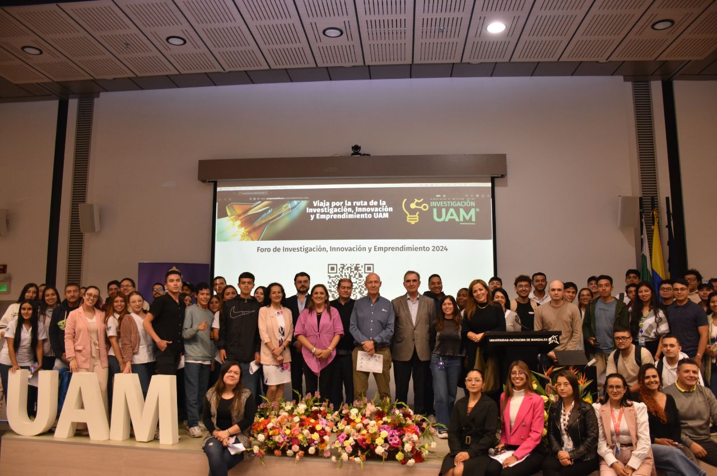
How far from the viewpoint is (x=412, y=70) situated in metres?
7.11

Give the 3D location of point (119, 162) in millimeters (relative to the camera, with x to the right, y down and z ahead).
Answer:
(-3310, -1041, 7684)

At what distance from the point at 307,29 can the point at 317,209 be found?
7.48 feet

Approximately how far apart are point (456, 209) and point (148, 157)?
423 centimetres

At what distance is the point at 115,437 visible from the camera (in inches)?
175

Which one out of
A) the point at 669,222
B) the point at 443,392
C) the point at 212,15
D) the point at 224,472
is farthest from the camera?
the point at 669,222

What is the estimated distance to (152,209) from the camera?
295 inches

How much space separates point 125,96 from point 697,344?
7.48 metres

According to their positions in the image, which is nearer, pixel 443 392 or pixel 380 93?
pixel 443 392

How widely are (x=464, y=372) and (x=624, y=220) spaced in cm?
327

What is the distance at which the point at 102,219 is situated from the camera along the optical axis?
761 cm

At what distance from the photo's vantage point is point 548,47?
609cm

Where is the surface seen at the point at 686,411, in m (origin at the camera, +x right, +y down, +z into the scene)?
(2.29, 1.21, 3.88)

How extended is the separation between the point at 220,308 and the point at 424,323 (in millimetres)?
1852

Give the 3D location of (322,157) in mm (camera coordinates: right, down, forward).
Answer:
(-459, -1045, 7176)

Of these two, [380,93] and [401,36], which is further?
[380,93]

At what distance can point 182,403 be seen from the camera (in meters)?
5.27

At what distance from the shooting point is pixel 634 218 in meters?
6.74

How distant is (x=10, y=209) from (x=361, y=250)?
508 centimetres

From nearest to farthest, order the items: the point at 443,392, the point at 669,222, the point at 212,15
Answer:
the point at 443,392 < the point at 212,15 < the point at 669,222

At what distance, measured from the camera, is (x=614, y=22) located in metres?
5.61

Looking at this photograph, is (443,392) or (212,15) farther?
(212,15)

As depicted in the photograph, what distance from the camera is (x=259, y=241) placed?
7.16 meters
